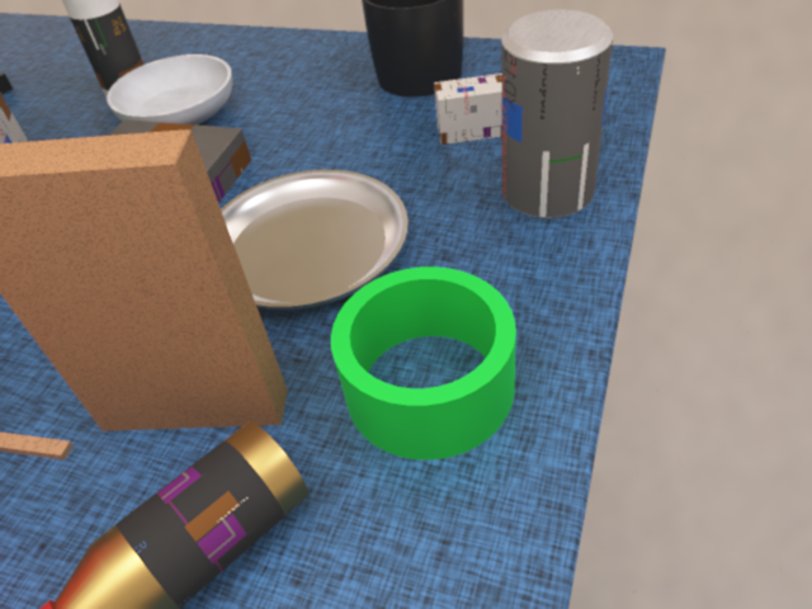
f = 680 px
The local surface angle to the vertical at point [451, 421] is 0°.
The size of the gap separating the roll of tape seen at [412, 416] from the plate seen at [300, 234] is 0.031 metres.
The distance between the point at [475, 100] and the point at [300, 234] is 0.174 metres.
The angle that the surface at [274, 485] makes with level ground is 55°.
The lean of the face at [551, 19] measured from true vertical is 90°.
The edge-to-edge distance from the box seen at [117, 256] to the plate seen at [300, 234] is 0.051 metres.
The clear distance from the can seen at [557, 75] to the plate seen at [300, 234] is 0.073 metres.
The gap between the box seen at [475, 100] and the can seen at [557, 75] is 0.049 metres.
